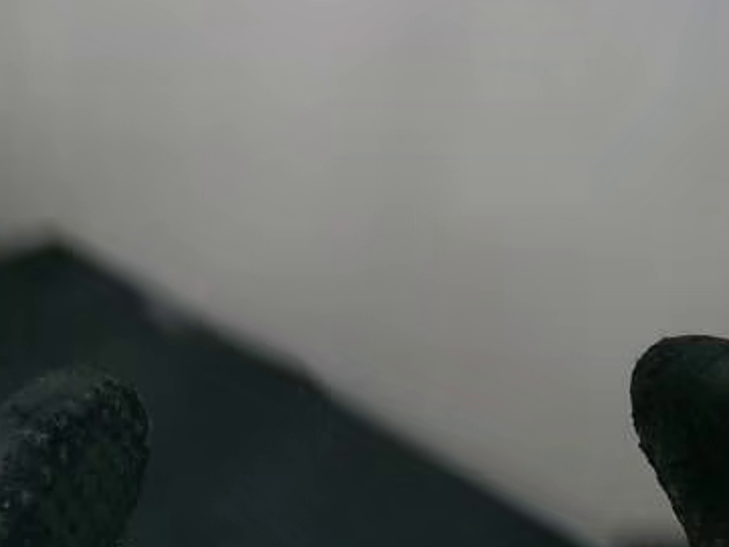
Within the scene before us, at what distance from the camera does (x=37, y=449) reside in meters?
0.072

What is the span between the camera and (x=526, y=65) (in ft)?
1.610

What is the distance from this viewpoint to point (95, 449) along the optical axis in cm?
8.2

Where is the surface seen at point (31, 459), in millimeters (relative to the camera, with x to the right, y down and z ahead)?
(-29, 16, 70)

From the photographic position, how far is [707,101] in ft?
1.467

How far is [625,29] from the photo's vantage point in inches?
18.03

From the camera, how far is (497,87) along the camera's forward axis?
1.648 feet

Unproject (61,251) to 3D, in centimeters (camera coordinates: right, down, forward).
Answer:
(-29.4, -2.1, 78.6)

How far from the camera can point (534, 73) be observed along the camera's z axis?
0.490 m

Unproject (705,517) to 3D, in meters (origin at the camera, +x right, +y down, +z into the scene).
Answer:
(0.036, 0.026, 0.087)

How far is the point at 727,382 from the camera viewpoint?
0.087 m

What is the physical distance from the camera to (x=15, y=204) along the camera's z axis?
79.8cm
